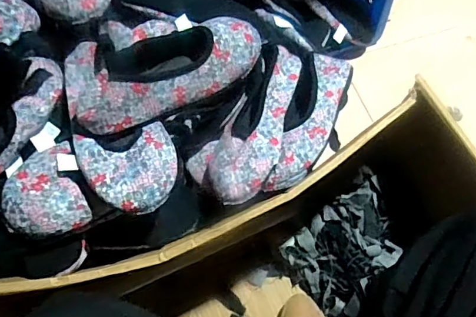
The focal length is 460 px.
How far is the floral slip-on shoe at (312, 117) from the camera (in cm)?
68.0
